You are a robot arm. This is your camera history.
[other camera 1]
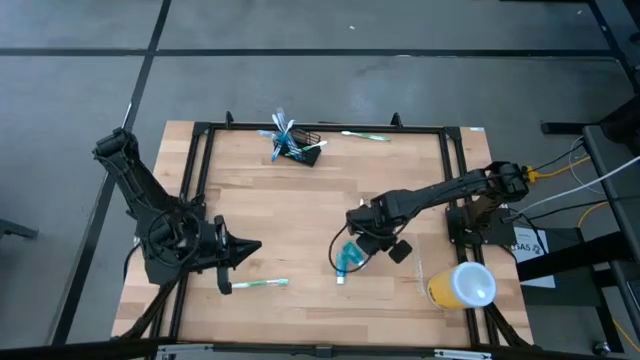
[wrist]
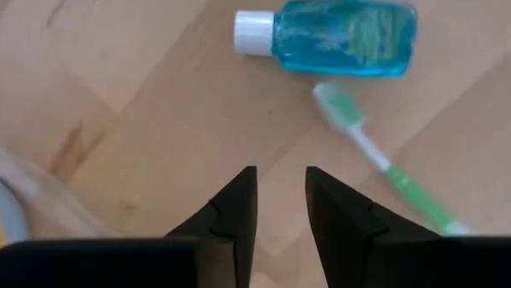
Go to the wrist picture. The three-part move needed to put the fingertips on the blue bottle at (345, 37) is 3.2 cm right, 5.1 cm up and 4.6 cm forward.
